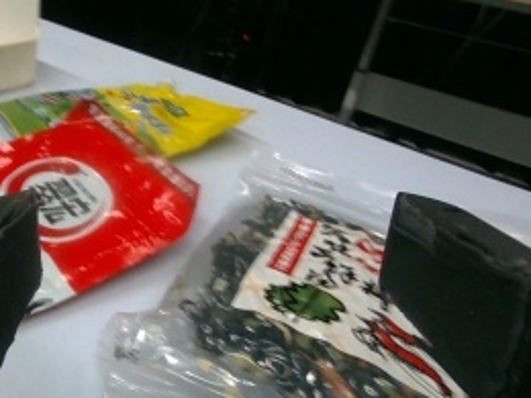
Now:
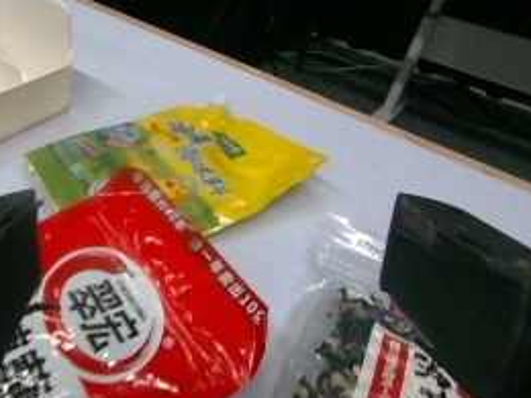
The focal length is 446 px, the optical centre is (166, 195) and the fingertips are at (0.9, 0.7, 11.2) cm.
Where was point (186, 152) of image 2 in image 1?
[136, 106]
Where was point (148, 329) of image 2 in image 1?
[98, 207]
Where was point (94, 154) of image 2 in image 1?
[56, 103]
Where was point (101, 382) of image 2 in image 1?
[54, 242]
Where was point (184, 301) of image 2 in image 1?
[131, 189]
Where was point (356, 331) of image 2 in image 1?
[276, 214]
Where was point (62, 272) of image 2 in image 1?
[24, 174]
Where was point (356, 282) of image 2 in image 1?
[280, 193]
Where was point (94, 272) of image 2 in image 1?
[53, 173]
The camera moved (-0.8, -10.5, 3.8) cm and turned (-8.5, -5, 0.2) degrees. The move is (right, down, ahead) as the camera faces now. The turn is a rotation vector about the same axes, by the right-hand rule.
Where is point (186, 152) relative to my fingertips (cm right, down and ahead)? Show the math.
Match in image 1: (136, 106)
Lens distortion: small
With the camera's turn undone = (136, 106) rotated by (8.5, 5, -0.2) degrees = (174, 35)
Parallax in y = 35 - 152 = -117 px
Pixels from centre = 35 - 195 = -160 px
Depth = (focal length × move down - pixels from centre × move ahead) / parallax = (446 × (-10.5) - (-160) × 3.8) / (-117) = (-4683 - (-608)) / (-117) = -4075 / (-117) = 34.8 cm
Right of the camera = (x - centre x) × depth / focal length = (186 - 166) × 34.8 / 446 = 1.6 cm
Down from the camera = (y - centre y) × depth / focal length = (152 - 195) × 34.8 / 446 = -3.4 cm
From the fingertips = (right, down, depth) - fingertips = (1.6, -3.4, 34.8) - (0.9, 0.7, 11.2) = (0.7, -4.1, 23.6) cm
If I closed now, would that point be between the fingertips? no
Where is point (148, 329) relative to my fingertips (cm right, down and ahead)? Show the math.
Match in image 1: (98, 207)
Lens distortion: small
With the camera's turn undone = (98, 207) rotated by (8.5, 5, -0.2) degrees = (137, 141)
Parallax in y = 141 - 329 = -188 px
Pixels from centre = 141 - 195 = -54 px
Depth = (focal length × move down - pixels from centre × move ahead) / parallax = (446 × (-10.5) - (-54) × 3.8) / (-188) = (-4683 - (-205.2)) / (-188) = -4477.8 / (-188) = 23.8 cm
Right of the camera = (x - centre x) × depth / focal length = (148 - 166) × 23.8 / 446 = -1.0 cm
Down from the camera = (y - centre y) × depth / focal length = (329 - 195) × 23.8 / 446 = 7.2 cm
From the fingertips = (right, down, depth) - fingertips = (-1.0, 7.2, 23.8) - (0.9, 0.7, 11.2) = (-1.9, 6.5, 12.6) cm
If I closed now, would that point be between the fingertips? no
